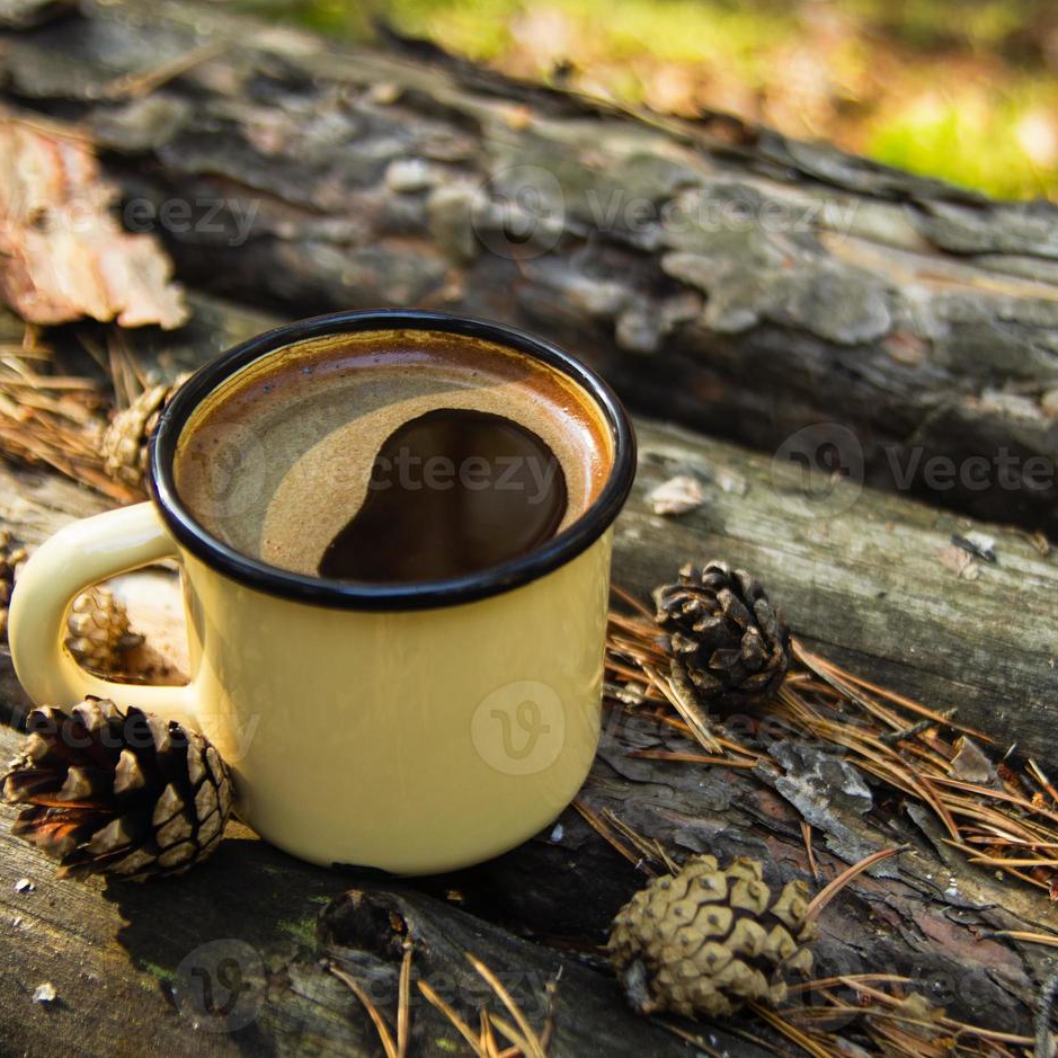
Operator: Does the pine cone at [117, 792] appear closer to the camera than the spot at pixel [917, 531] in this picture?
Robot: Yes
Operator: Does the yellow enamel mug at [363, 658] appear closer to the camera than the spot at pixel [675, 353] in this picture?
Robot: Yes
Operator: Does the black rim of mug at [389, 592] appear closer to the camera than the spot at pixel [981, 300] in this picture?
Robot: Yes
Operator: Does the mug handle appear closer to the camera than the spot at pixel [138, 263] in this picture?
Robot: Yes
Operator: Please give distance of the pine cone at [117, 792] from the yellow enamel mug at [363, 658]. Tell me briefly.
Robot: Straight line: 54 mm.
Operator: distance from the mug handle at [55, 602] to the spot at pixel [675, 353]? Tell me briefly.
Robot: About 185 mm apart.
Operator: Length of the straight line joining the black rim of mug at [389, 592] and the spot at pixel [917, 531]? Tell me briefly.
Robot: Just about 175 mm.
